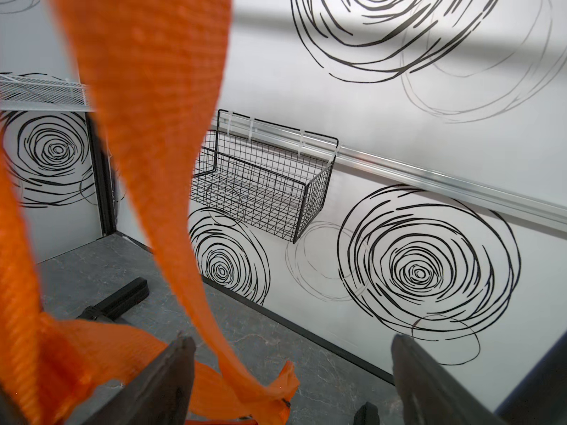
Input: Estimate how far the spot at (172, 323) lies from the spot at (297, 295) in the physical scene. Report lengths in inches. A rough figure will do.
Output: 12
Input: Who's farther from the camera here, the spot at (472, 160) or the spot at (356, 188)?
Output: spot at (356, 188)
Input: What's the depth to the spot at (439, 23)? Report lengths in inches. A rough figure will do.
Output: 13
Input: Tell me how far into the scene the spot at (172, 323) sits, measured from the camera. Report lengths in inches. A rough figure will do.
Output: 22
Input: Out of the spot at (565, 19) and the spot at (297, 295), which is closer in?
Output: spot at (565, 19)
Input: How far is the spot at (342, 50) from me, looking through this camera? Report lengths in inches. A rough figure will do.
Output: 16
